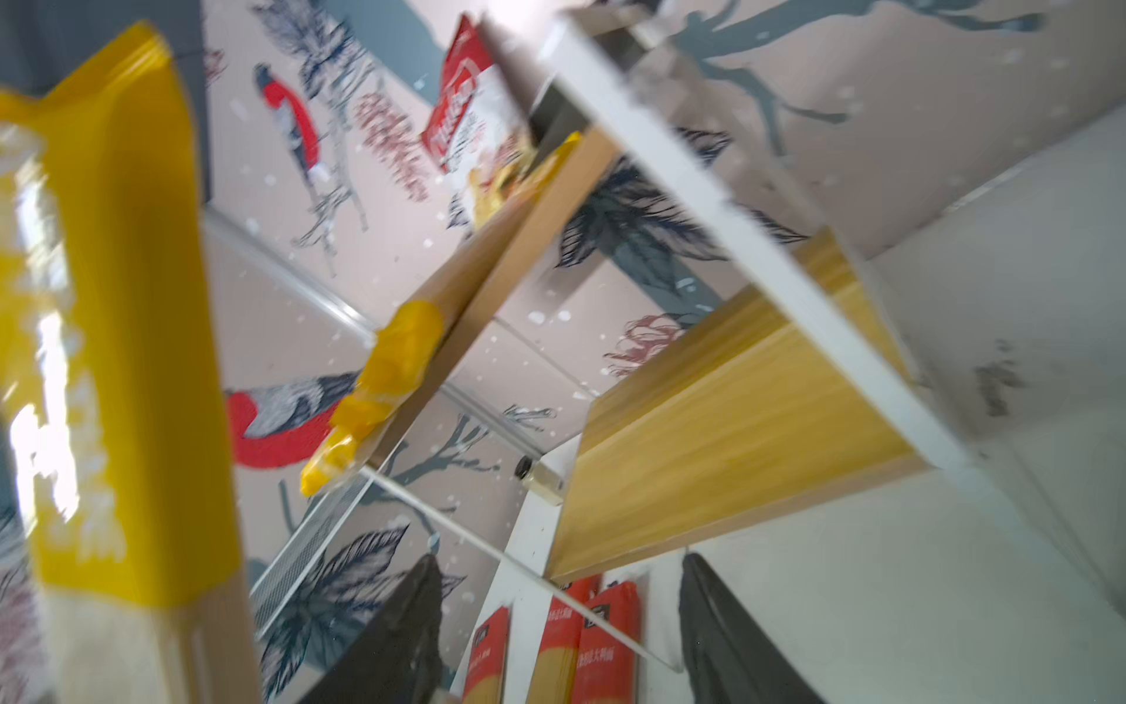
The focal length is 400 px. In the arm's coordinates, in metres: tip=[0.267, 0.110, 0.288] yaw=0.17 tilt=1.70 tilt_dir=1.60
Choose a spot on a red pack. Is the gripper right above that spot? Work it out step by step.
Red pack: at (607, 661)
Going straight down, the gripper lands: below the image
Error right in the image ~ -0.210 m
Error up in the image ~ 0.229 m
Image right, in the arm's axes = (cos(yaw), sin(yaw)) = (cos(0.17), sin(0.17)) = (0.986, 0.169)
Image up, in the arm's axes = (-sin(yaw), cos(yaw)) = (-0.169, 0.986)
Move = error right * image right + error up * image up = -0.210 * (0.986, 0.169) + 0.229 * (-0.169, 0.986) = (-0.246, 0.190) m
Goal = tip + move = (0.267, 0.110) + (-0.246, 0.190) = (0.021, 0.300) m
Length of the move = sqrt((-0.246)**2 + 0.190**2) = 0.311 m
Lined up (within 0.02 m)? 0.311 >= 0.02, so no
